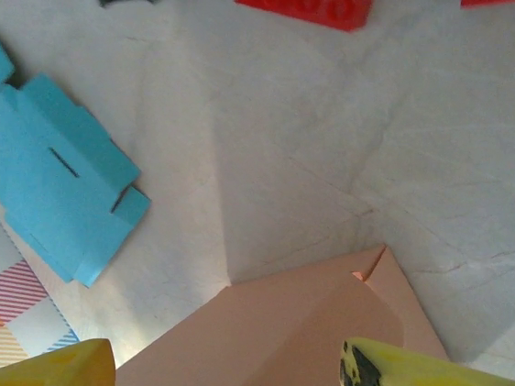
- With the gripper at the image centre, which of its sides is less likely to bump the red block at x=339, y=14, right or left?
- left
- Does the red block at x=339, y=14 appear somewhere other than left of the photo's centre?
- yes
